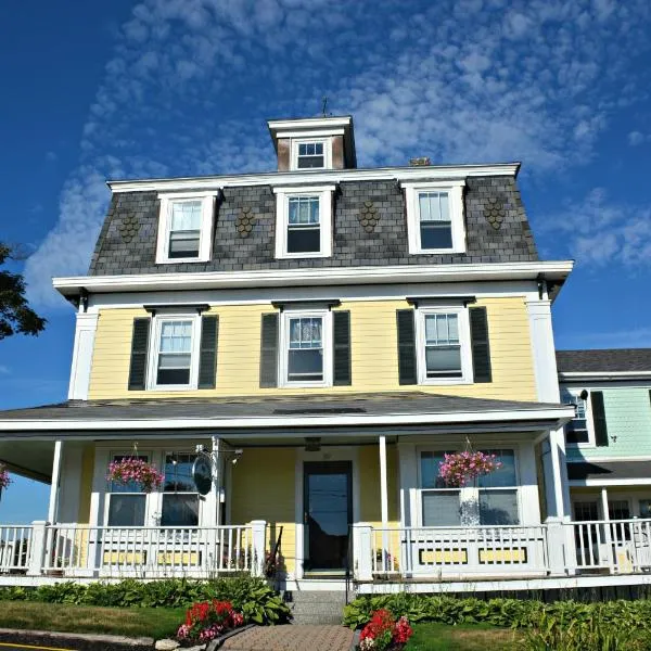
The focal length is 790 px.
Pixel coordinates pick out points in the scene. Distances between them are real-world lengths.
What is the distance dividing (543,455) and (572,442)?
4993 mm

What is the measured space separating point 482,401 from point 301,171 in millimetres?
7183

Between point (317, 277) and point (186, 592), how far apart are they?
7036 millimetres

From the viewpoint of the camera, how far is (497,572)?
1320 centimetres

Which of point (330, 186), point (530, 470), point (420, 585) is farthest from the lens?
point (330, 186)

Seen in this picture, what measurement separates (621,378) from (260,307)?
31.6 ft

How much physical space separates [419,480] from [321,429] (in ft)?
7.61

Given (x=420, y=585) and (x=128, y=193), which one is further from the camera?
(x=128, y=193)

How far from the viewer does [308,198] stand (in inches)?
703

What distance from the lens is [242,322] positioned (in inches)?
658

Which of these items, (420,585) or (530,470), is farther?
(530,470)

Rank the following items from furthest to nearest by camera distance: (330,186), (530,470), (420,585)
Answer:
(330,186) > (530,470) > (420,585)

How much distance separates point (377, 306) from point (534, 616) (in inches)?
301

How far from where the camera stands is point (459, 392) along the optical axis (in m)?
15.9

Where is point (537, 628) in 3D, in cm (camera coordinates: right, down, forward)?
(272, 389, 1008)

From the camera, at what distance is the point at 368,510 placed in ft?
49.8

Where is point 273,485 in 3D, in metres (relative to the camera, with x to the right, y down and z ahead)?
(-1.01, 3.15, 15.46)

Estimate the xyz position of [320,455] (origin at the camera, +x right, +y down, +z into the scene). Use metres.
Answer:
(-0.10, 2.57, 15.54)

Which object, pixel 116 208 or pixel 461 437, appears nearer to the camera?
pixel 461 437

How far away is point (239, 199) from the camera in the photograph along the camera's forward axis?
18.3 meters

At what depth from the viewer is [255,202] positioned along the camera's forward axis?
18.2 meters

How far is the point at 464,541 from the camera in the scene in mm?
13891

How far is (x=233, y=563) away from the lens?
1345cm
